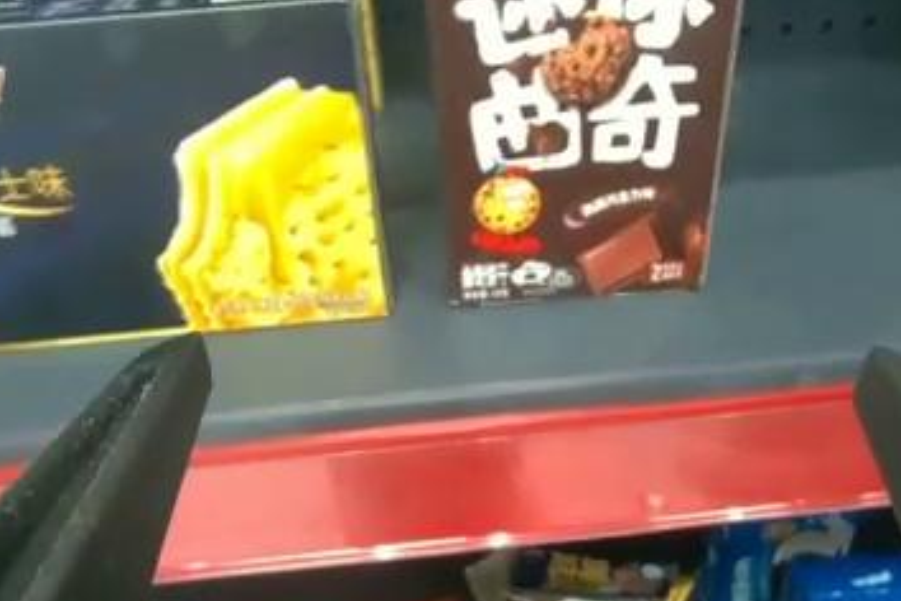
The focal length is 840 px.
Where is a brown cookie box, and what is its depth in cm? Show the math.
Position in the image: (581, 115)
Opposite edges: (441, 127), (724, 127)
Apparent size = 724 - 441 = 283 px
True size ≈ 8.8 cm
Depth = focal length × true size / apparent size = 840 × 8.8 / 283 = 26.1 cm
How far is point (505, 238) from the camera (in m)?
0.277
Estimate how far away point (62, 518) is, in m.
0.089
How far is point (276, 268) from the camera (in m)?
0.275
